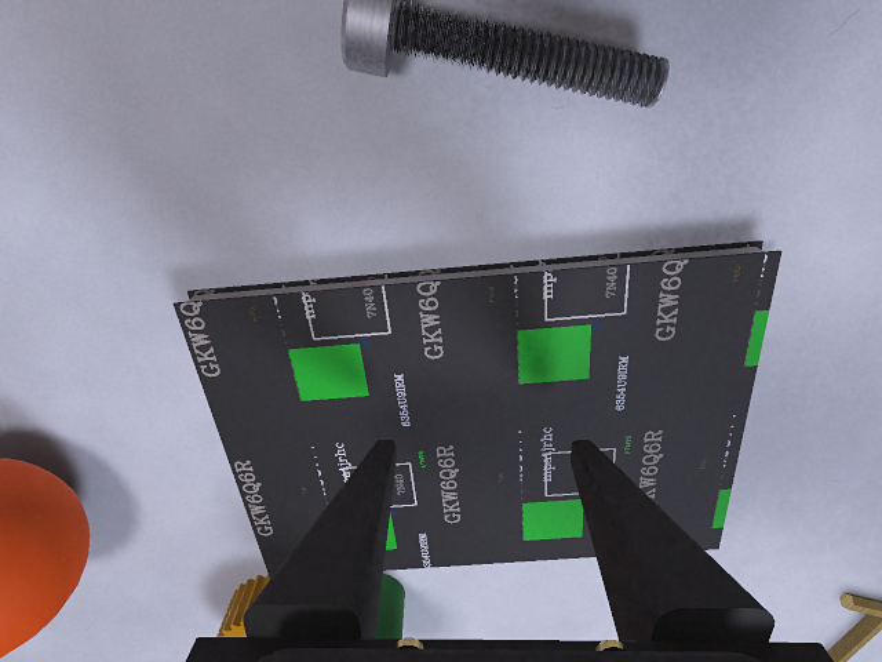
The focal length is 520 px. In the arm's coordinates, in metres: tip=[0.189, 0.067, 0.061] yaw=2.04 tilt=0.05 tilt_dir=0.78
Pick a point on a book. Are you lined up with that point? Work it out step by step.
Book: at (487, 393)
Spot straight below the gripper: (478, 409)
Error right in the picture ≈ 0.003 m
Error up in the picture ≈ 0.006 m
Picture right, in the arm's axes = (cos(yaw), sin(yaw)) = (cos(2.04), sin(2.04)) = (-0.452, 0.892)
Picture up, in the arm's axes = (-sin(yaw), cos(yaw)) = (-0.892, -0.452)
Move = error right × picture right + error up × picture up = 0.003 × (-0.452, 0.892) + 0.006 × (-0.892, -0.452) = (-0.007, 0.000) m
Target = tip + move = (0.189, 0.067) + (-0.007, 0.000) = (0.182, 0.067) m
Length of the move = √((-0.007)² + 0.000²) = 0.007 m
Lined up (within 0.02 m)? 0.007 < 0.02, so yes
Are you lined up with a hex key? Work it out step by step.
Hex key: at (860, 628)
Spot straight below the gripper: (478, 409)
Error right in the picture ≈ 0.179 m
Error up in the picture ≈ -0.130 m
Picture right, in the arm's axes = (cos(yaw), sin(yaw)) = (cos(2.04), sin(2.04)) = (-0.452, 0.892)
Picture up, in the arm's axes = (-sin(yaw), cos(yaw)) = (-0.892, -0.452)
Move = error right × picture right + error up × picture up = 0.179 × (-0.452, 0.892) + (-0.130) × (-0.892, -0.452) = (0.035, 0.218) m
Target = tip + move = (0.189, 0.067) + (0.035, 0.218) = (0.224, 0.285) m
Length of the move = √(0.035² + 0.218²) = 0.221 m
Lined up (within 0.02 m)? 0.221 ≥ 0.02, so no
